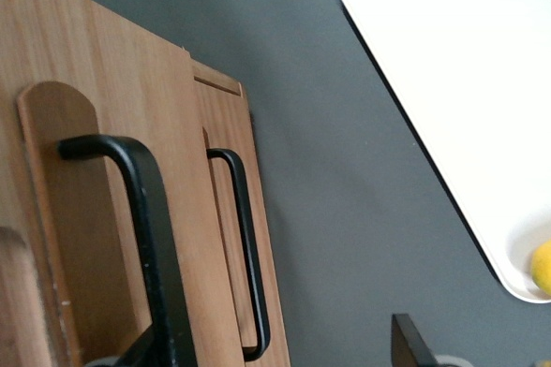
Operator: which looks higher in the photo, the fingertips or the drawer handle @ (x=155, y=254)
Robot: The drawer handle @ (x=155, y=254).
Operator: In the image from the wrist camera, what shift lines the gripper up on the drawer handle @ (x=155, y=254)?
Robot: Left: 3.9 centimeters / up: 3.9 centimeters.
